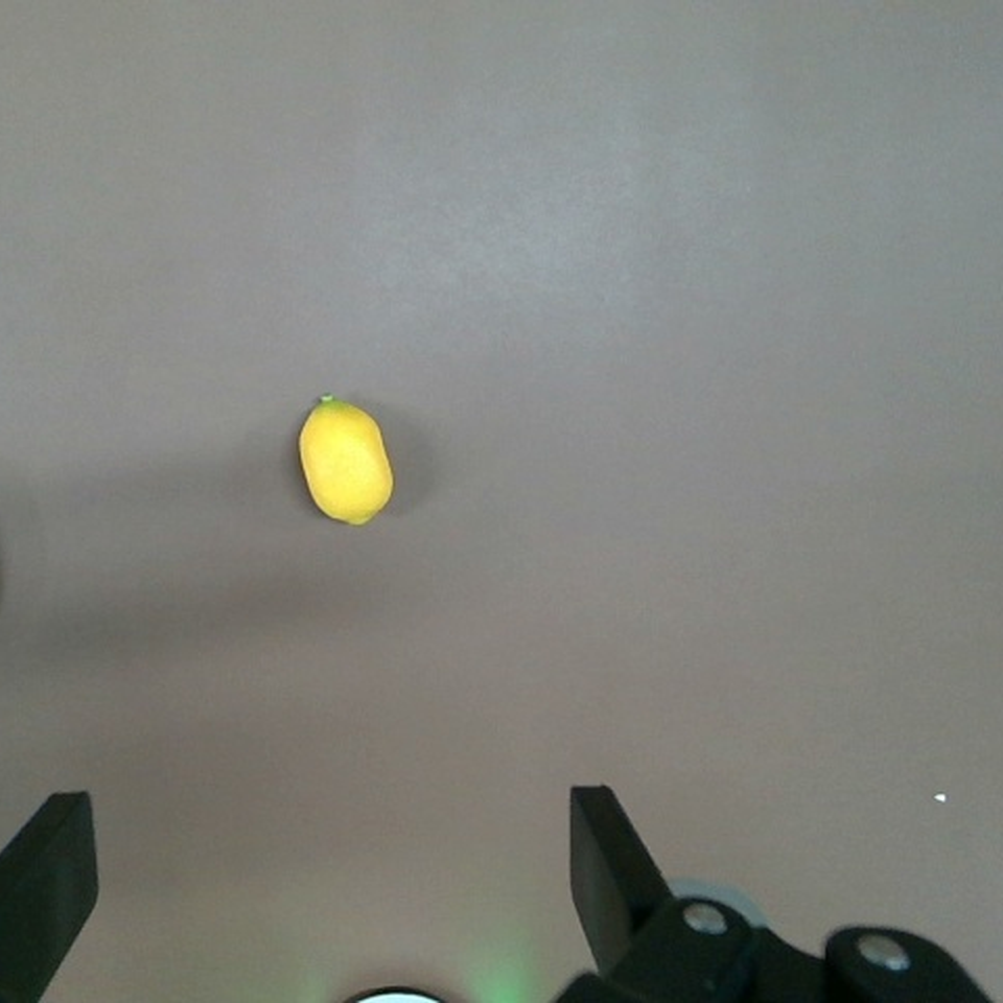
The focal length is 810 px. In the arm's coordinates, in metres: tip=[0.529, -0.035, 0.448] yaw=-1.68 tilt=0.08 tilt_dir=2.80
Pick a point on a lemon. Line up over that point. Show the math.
Lemon: at (343, 454)
Going straight down, the gripper lands at: (376, 478)
Gap right in the image ≈ -0.022 m
Gap up in the image ≈ 0.017 m
Image right, in the arm's axes = (cos(yaw), sin(yaw)) = (cos(-1.68), sin(-1.68)) = (-0.109, -0.994)
Image up, in the arm's axes = (-sin(yaw), cos(yaw)) = (0.994, -0.109)
Move = gap right · image right + gap up · image up = -0.022 · (-0.109, -0.994) + 0.017 · (0.994, -0.109) = (0.019, 0.020) m
Target = tip + move = (0.529, -0.035) + (0.019, 0.020) = (0.548, -0.015) m
Distance to move = √(0.019² + 0.020²) = 0.028 m
Already lined up (within 0.02 m)? 0.028 ≥ 0.02, so no
